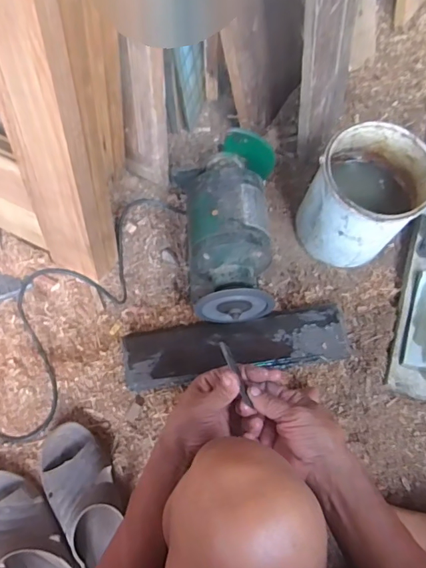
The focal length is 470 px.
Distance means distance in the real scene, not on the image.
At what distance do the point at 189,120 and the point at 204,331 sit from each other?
46.2 cm

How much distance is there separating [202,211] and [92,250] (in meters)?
0.195

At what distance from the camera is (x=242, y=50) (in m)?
0.875

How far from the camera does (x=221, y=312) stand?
0.723m

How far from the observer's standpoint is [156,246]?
2.946 ft

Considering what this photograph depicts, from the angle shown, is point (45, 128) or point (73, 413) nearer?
point (45, 128)

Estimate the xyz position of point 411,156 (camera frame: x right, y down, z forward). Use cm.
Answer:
(32.5, -20.6, 83.6)

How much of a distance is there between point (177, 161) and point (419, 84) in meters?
0.546

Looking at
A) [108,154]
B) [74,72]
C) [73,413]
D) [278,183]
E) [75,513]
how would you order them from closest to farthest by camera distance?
[74,72]
[75,513]
[73,413]
[108,154]
[278,183]

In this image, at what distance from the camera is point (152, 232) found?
90.8 cm

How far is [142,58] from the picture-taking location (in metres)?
0.791

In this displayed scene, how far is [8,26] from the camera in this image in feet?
1.648

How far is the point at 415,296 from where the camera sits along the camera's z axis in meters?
0.845

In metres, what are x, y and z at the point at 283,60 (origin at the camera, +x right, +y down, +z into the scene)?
(0.133, -0.427, 0.982)

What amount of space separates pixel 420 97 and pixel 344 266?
0.448 metres

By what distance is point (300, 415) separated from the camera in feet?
1.589

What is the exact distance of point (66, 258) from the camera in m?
0.835

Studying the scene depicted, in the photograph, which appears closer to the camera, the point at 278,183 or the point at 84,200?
the point at 84,200

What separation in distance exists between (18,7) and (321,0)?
0.454 meters

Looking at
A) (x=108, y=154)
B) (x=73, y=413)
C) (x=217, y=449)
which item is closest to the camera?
(x=217, y=449)

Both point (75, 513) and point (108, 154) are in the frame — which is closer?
point (75, 513)

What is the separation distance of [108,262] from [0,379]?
0.936 ft

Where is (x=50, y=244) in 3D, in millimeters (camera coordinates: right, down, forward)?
(-284, -68, 814)
